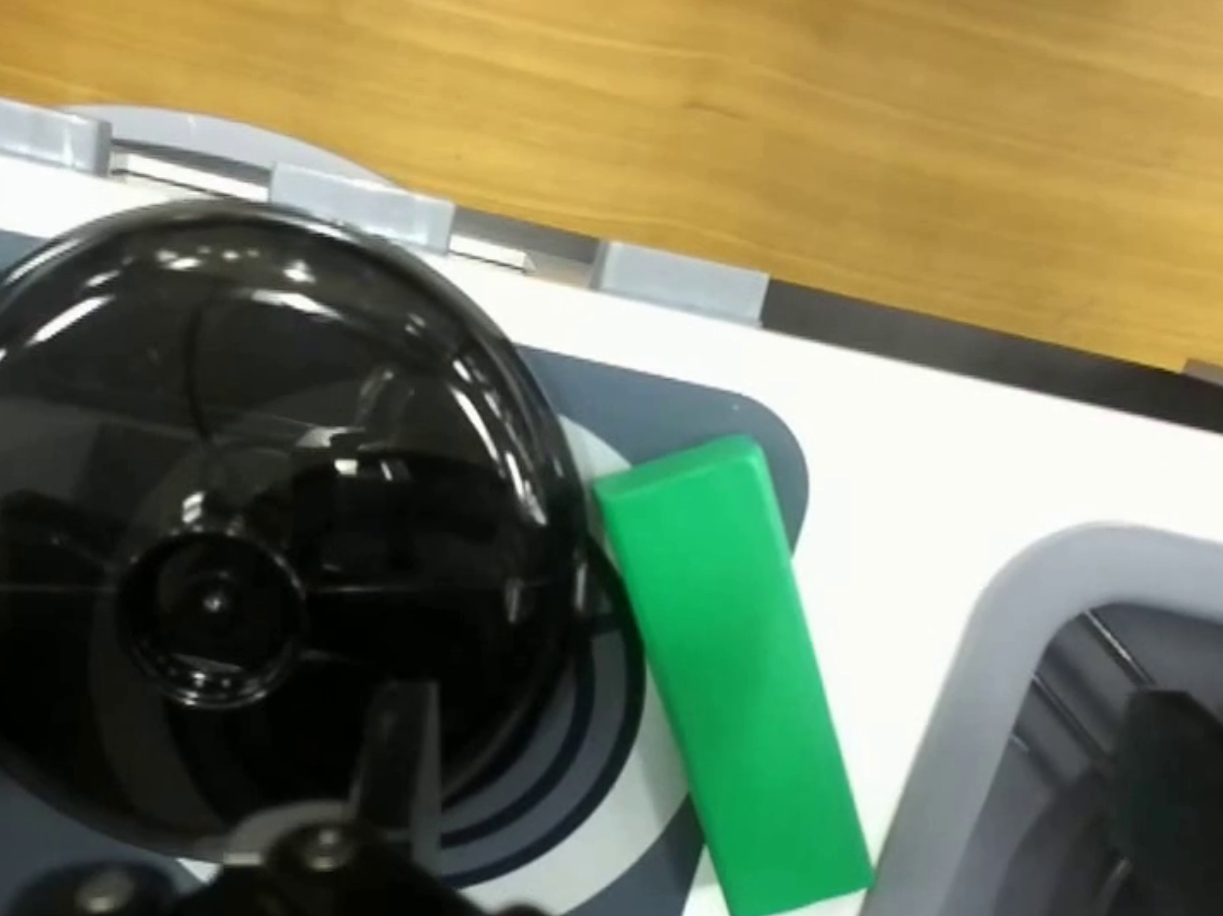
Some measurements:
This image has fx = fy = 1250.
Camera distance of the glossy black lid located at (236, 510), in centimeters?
20.9
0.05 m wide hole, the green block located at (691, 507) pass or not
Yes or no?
yes
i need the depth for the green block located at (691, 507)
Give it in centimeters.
21.2
